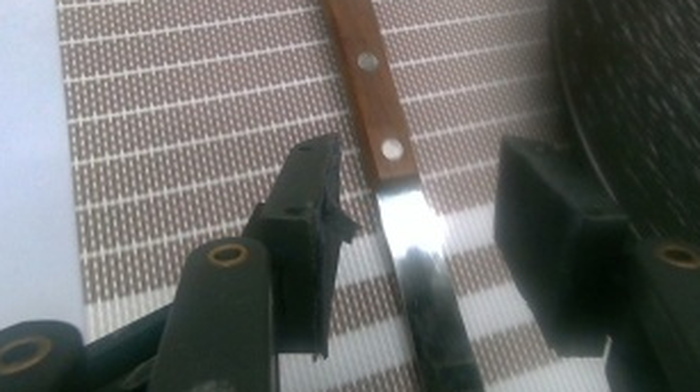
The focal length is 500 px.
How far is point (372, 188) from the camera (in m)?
0.138
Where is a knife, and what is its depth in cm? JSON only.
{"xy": [413, 229], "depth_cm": 13.5}
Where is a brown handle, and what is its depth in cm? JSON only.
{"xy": [388, 153], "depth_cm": 13.9}
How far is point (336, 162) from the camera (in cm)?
10.4
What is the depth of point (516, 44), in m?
0.165
